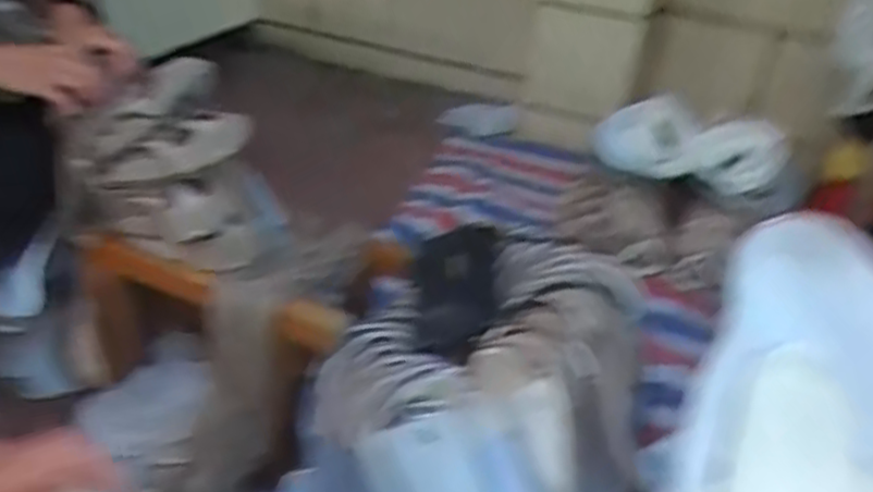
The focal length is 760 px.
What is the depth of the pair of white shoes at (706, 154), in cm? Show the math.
Edges: (600, 122), (780, 172)
Actual size ≈ 40.0 cm
Apparent size = sqrt((780 - 600)^2 + (172 - 122)^2) = 187 px
Distance from the camera = focal length * actual size / apparent size = 760 * 40.0 / 187 = 162.6 cm
